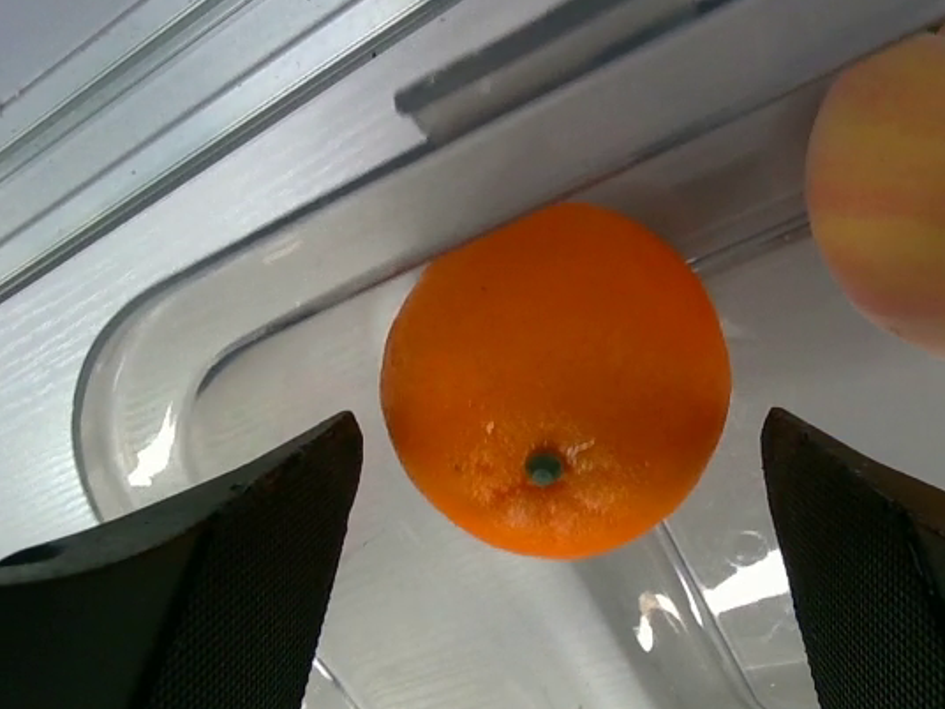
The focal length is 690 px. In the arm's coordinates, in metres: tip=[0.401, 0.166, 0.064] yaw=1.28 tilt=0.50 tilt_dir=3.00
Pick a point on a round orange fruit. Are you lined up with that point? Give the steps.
Round orange fruit: pixel (554, 373)
Where the gripper would land: (558, 424)
Gap right in the image ≈ 0.001 m
Gap up in the image ≈ 0.022 m
Image right, in the arm's axes = (cos(yaw), sin(yaw)) = (cos(1.28), sin(1.28)) = (0.287, 0.958)
Image up, in the arm's axes = (-sin(yaw), cos(yaw)) = (-0.958, 0.287)
Move = gap right · image right + gap up · image up = 0.001 · (0.287, 0.958) + 0.022 · (-0.958, 0.287) = (-0.021, 0.007) m
Goal = tip + move = (0.401, 0.166) + (-0.021, 0.007) = (0.380, 0.173) m
Distance to move = √((-0.021)² + 0.007²) = 0.022 m
Lined up (within 0.02 m)? 0.022 ≥ 0.02, so no
